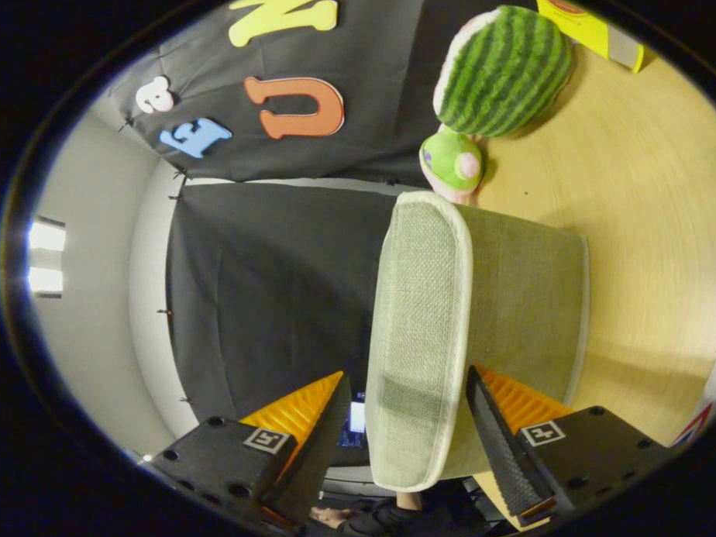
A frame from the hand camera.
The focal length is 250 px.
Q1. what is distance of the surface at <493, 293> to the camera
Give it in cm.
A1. The surface at <493, 293> sits about 12.9 cm away.

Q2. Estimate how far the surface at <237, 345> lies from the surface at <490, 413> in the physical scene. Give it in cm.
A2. ~114.6 cm

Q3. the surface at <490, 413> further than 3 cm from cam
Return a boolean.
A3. True

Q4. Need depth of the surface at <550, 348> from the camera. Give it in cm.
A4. Approximately 13.4 cm.

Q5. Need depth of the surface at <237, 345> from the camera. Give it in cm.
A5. It's about 98.7 cm away.

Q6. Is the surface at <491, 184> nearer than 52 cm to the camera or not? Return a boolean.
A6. True

